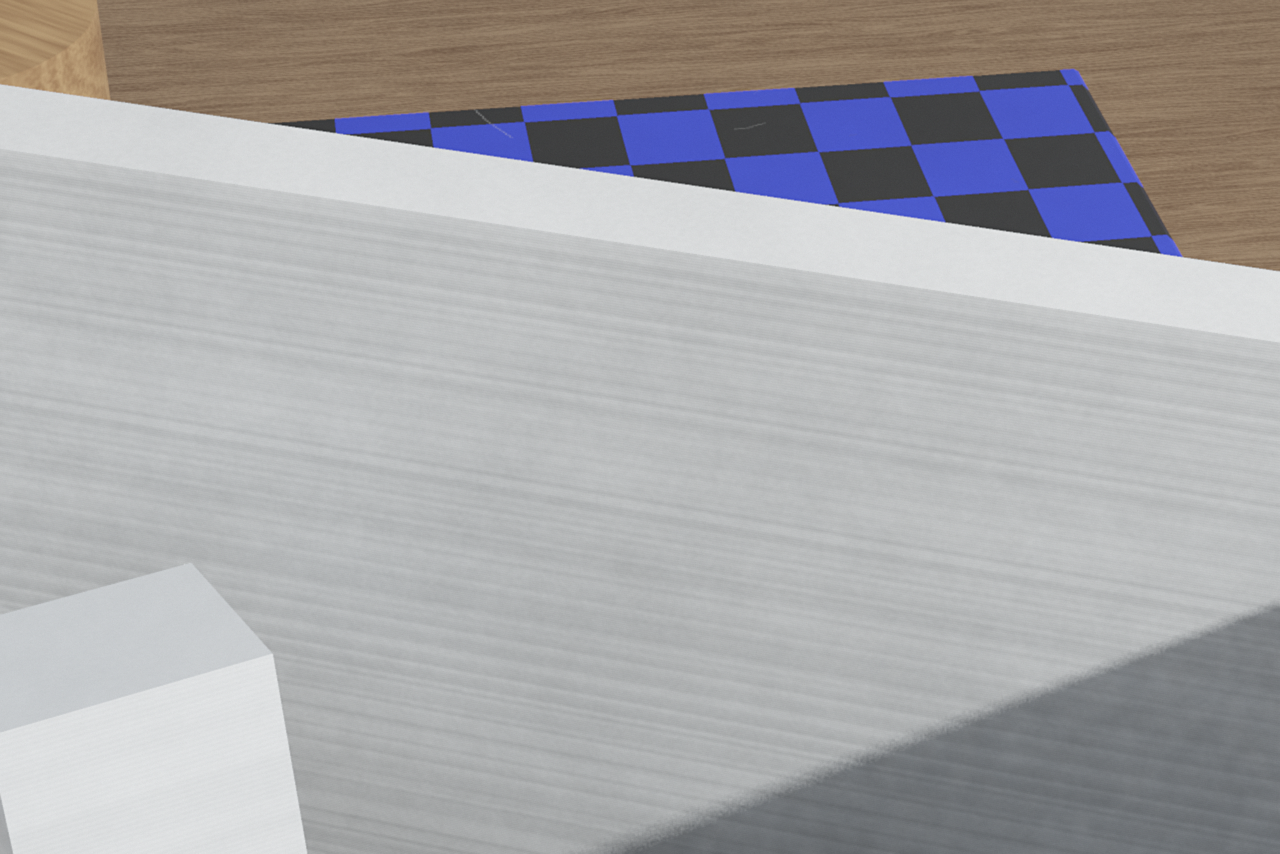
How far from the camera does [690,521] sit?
295 millimetres

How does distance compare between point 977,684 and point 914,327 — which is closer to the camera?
point 914,327

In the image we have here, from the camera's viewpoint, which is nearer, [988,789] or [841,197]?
[988,789]

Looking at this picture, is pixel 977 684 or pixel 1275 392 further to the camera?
pixel 977 684

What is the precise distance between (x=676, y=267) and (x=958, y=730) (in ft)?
0.234

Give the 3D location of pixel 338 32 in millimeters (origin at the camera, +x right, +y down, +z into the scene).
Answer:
(-275, -360, 2293)

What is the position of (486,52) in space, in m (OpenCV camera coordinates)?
(-0.138, -0.338, 2.267)

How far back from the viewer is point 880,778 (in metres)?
0.313

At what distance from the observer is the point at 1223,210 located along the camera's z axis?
2074mm

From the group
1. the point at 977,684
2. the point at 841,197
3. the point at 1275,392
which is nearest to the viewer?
the point at 1275,392

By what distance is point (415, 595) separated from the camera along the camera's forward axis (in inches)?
12.37

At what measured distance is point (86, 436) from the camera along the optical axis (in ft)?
1.023

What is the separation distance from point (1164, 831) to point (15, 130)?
0.160 m

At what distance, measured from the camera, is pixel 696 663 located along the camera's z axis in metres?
0.309

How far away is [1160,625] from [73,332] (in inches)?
5.22

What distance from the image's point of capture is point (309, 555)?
12.38 inches

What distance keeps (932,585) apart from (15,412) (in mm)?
115

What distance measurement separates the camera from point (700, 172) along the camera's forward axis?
602 mm

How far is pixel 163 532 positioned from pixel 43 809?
58 millimetres

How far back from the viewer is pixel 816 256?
27.2 cm

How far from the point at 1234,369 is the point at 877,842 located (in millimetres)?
88

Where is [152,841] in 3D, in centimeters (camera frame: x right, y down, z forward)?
(-5.3, 4.5, 27.5)

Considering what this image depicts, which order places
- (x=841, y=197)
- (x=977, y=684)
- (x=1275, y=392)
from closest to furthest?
(x=1275, y=392) < (x=977, y=684) < (x=841, y=197)
